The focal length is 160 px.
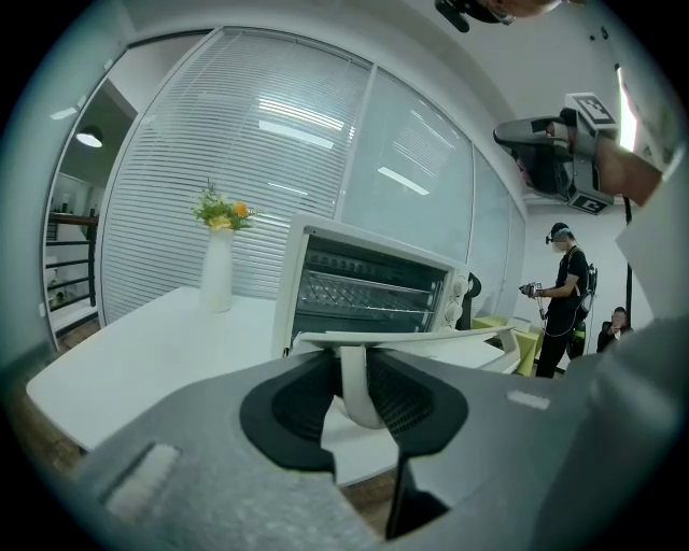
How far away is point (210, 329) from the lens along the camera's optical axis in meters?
0.307

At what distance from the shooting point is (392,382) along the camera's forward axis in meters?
0.074

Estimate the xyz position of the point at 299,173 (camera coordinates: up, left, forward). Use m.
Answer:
(0.416, 0.193, 0.606)

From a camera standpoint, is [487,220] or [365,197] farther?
[487,220]

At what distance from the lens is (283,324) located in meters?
0.240

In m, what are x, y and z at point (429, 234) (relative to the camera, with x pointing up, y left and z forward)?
(0.236, -0.503, 0.907)

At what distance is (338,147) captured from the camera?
64.4cm

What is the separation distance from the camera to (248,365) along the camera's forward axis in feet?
0.813

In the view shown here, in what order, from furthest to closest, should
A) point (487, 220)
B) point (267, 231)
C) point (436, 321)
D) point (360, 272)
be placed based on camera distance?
point (487, 220) > point (267, 231) > point (436, 321) > point (360, 272)

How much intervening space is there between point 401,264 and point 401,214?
1.967ft

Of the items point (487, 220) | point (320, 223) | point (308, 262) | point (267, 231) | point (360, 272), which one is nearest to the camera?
point (320, 223)

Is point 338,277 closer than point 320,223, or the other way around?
point 320,223

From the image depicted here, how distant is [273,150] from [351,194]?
38.8 centimetres

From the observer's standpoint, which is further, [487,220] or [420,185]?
[487,220]

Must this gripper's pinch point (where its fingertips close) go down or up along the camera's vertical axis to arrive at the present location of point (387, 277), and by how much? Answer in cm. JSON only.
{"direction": "up", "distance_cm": 4.5}

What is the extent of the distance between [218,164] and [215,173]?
0.141ft

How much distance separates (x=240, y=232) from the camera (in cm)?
55.7

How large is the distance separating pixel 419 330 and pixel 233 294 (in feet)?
2.189

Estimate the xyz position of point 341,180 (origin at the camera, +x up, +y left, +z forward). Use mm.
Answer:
(418, 18, 672)

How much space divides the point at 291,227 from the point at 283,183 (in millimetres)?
507

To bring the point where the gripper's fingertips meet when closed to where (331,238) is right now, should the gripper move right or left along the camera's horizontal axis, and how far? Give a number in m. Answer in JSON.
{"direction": "left", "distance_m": 0.031}

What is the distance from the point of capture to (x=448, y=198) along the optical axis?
0.949 m

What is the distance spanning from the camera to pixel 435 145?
0.864 meters

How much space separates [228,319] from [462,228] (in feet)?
4.734

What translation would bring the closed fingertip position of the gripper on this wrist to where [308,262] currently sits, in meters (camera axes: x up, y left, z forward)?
(0.071, 0.069, 0.149)

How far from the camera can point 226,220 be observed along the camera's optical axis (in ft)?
1.208

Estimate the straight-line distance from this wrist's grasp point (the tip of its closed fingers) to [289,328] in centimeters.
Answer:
17.0
